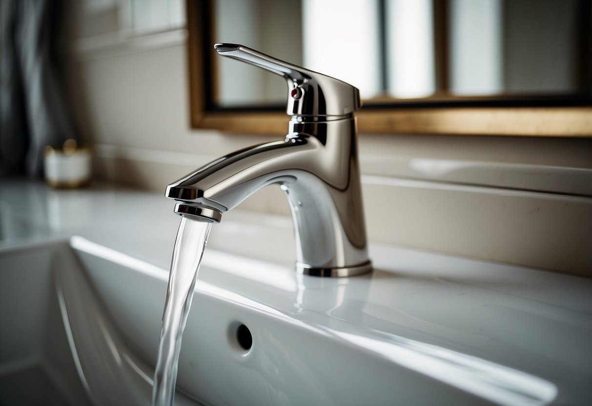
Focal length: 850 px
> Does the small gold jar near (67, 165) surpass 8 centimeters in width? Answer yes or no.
no
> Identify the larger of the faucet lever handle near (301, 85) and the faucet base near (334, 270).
the faucet lever handle
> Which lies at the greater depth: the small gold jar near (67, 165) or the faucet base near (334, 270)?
the small gold jar
